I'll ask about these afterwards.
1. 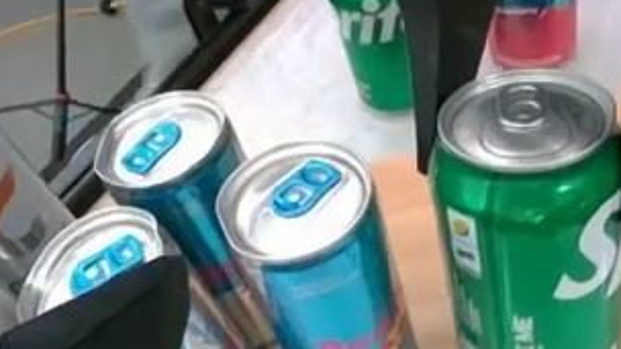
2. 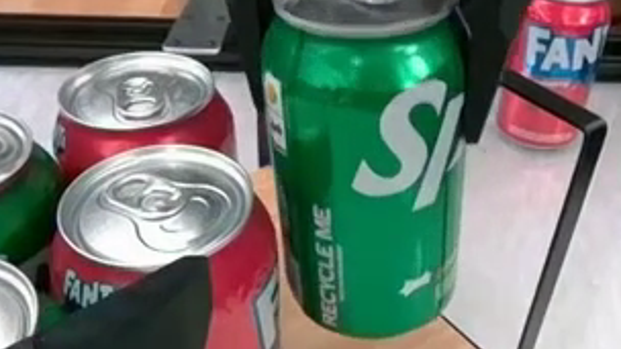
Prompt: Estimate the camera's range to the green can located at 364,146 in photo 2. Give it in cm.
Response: 19.0

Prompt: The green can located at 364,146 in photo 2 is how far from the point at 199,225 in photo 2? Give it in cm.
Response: 5.1

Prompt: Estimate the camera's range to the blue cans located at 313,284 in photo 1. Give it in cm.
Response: 21.0

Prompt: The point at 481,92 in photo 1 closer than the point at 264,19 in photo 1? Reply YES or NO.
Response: YES

